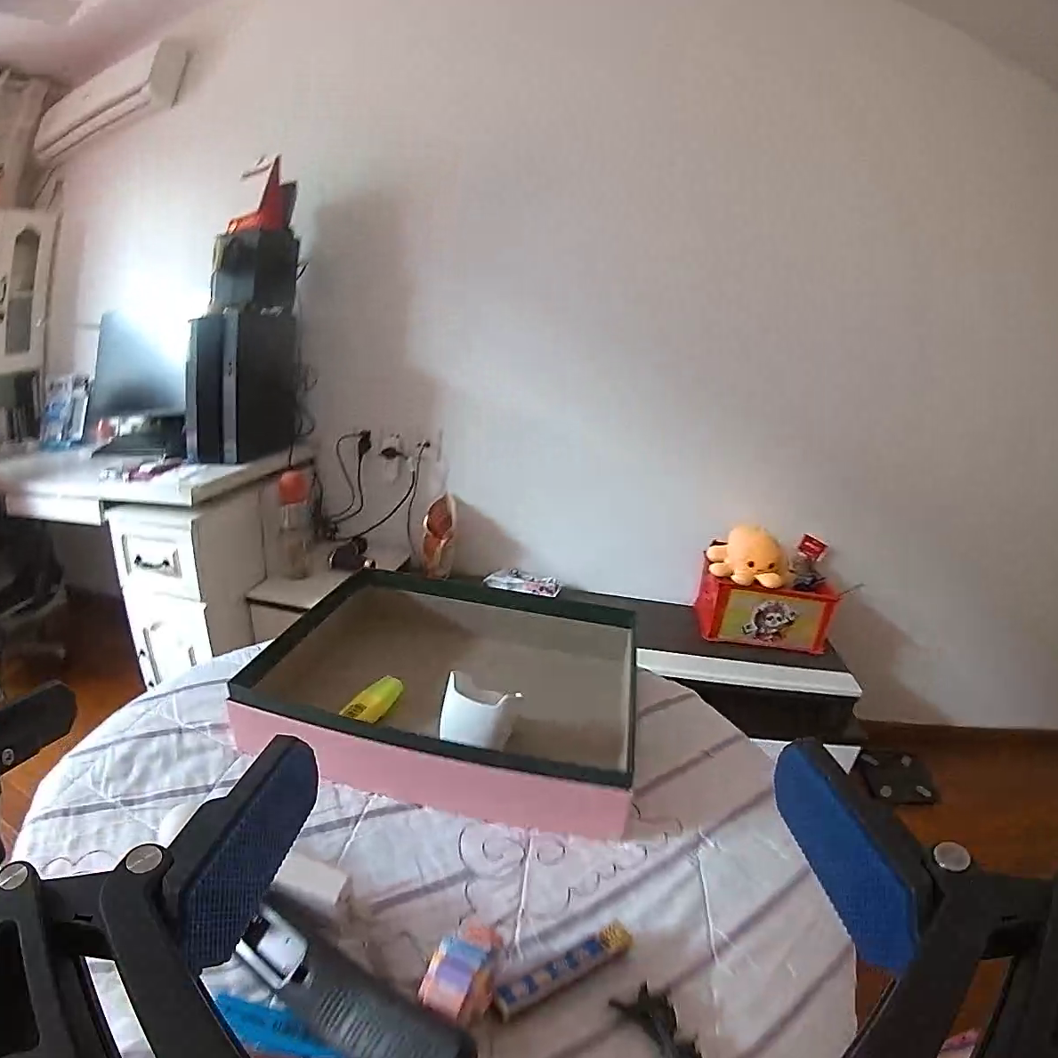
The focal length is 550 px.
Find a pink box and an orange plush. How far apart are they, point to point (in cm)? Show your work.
Pink box: pixel (560, 775), depth: about 30.8 cm
Orange plush: pixel (753, 558), depth: about 120.3 cm
Difference in the image plane: about 50.8 cm
Depth difference = 120.3 - 30.8 = 89.5 cm
Distance = sqrt(difference in the image plane^2 + depth difference^2) = sqrt(50.8^2 + 89.5^2) = 102.9 cm
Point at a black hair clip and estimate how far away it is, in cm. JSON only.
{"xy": [653, 1012], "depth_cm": 19.9}
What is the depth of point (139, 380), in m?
1.24
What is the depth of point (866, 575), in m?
1.38
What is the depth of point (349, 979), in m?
0.18
